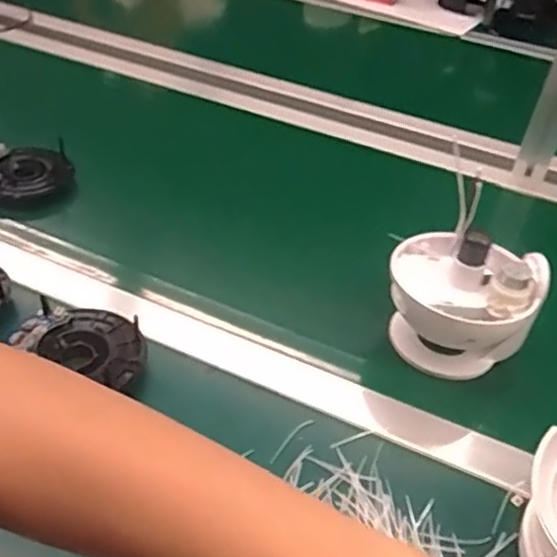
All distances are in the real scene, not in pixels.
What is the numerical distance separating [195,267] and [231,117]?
10.42 inches

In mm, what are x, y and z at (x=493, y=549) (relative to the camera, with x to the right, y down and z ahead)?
(140, 177, 407)

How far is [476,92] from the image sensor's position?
137.5 cm

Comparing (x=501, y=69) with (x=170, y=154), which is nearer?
(x=170, y=154)

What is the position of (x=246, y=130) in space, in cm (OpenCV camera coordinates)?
(-4.7, -21.5, 94.7)

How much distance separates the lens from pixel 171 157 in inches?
39.78

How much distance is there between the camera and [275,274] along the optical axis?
1.050 metres

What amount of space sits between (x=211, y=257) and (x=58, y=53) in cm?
39.3

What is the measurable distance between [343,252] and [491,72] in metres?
0.601

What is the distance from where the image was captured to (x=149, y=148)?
1.037 m

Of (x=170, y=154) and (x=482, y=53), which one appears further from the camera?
(x=482, y=53)

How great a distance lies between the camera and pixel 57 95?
39.42 inches

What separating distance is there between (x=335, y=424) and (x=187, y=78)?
651 millimetres

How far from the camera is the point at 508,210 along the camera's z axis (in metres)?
0.871

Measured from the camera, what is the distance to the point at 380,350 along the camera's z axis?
102.5 cm

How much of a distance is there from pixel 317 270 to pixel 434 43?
25.61 inches

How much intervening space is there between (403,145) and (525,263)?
440 millimetres

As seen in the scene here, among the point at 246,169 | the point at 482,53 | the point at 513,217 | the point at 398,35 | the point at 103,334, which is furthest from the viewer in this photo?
the point at 398,35

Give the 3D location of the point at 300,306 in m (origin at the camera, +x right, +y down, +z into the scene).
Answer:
(0.036, 0.048, 1.061)

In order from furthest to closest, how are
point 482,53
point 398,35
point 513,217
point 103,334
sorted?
point 398,35
point 482,53
point 513,217
point 103,334

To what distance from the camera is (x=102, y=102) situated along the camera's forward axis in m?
1.029

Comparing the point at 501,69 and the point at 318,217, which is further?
the point at 501,69

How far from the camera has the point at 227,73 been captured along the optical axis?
3.199 ft
